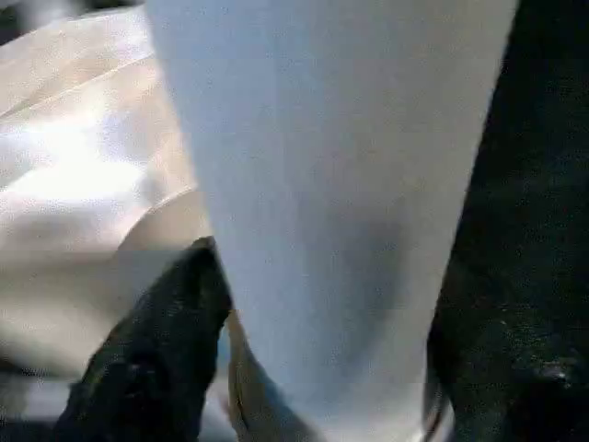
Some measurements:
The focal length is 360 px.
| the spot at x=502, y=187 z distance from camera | 21.8 cm. |
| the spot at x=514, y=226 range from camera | 19.4 cm. |
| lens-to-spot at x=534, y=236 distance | 18.9 cm. |
